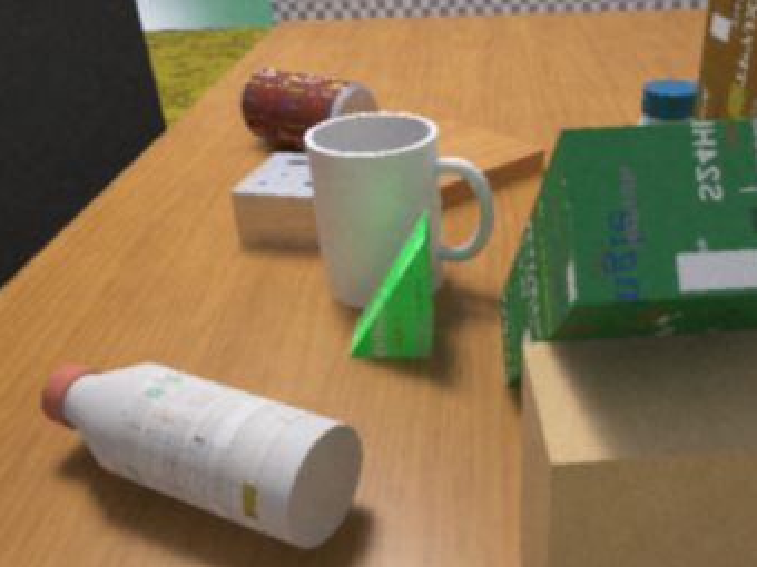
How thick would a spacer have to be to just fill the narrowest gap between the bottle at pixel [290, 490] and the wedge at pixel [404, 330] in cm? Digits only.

9

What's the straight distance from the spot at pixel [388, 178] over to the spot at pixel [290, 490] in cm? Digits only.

21

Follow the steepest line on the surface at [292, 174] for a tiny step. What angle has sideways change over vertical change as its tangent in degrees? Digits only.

89

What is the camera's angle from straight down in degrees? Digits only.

61

